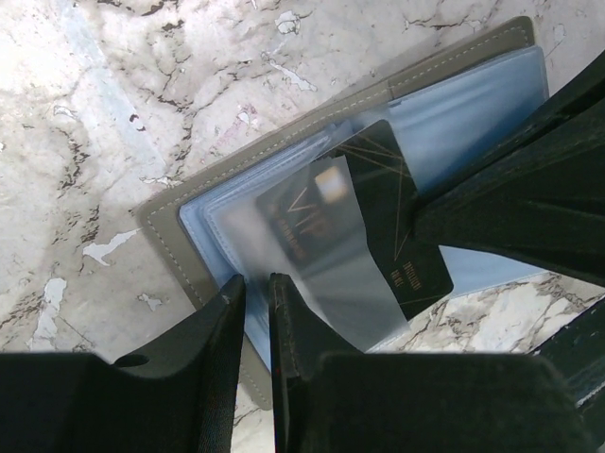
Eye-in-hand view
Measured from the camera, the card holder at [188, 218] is 14.2 cm away.
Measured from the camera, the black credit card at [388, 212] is 15.7 cm away.
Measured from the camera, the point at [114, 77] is 12.3 cm away.
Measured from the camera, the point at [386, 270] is 16.4 cm away.
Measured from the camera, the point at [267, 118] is 14.6 cm away.
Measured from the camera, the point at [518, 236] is 14.3 cm away.
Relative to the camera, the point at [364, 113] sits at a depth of 15.9 cm.
